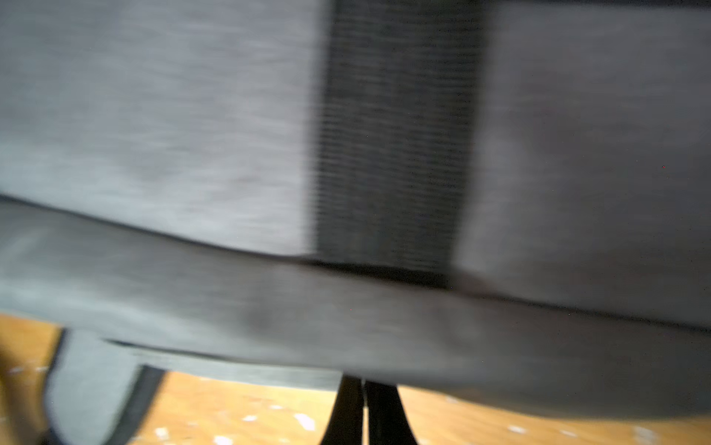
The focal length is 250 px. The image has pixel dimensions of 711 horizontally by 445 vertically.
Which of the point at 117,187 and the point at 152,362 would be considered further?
the point at 152,362

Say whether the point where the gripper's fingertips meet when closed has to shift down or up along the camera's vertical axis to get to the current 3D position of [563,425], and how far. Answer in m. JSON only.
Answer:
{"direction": "down", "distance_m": 0.032}

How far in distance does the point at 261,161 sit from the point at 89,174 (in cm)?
4.8

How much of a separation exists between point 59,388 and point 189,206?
0.557ft

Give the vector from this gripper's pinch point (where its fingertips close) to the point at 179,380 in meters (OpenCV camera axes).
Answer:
(-0.095, 0.029, 0.039)

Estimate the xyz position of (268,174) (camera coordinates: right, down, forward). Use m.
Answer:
(-0.021, -0.011, 0.062)

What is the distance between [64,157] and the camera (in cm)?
6.6

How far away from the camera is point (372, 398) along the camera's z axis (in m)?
0.071

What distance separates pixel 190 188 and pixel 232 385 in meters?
0.112

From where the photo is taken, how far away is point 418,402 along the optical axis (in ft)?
0.384

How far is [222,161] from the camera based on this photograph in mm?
62

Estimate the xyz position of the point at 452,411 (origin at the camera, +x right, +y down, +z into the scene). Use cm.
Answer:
(4.5, 8.2, 11.5)

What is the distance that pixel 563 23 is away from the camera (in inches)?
2.22

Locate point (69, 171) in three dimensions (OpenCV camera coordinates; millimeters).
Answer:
(-76, -12, 67)

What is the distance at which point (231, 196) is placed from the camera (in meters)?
0.063

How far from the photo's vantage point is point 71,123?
0.214ft

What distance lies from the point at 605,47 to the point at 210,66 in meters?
0.092

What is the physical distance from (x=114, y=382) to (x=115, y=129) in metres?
0.142

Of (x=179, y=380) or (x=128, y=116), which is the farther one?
(x=179, y=380)

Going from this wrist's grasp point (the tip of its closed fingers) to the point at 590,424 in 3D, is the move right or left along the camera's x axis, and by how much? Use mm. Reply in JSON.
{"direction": "right", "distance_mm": 100}

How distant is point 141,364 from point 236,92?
5.89 inches

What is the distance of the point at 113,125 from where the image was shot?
6.4 centimetres

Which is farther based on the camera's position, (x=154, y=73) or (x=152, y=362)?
(x=152, y=362)

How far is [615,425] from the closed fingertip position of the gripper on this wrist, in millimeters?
115

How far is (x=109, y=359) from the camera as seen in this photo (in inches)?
5.25
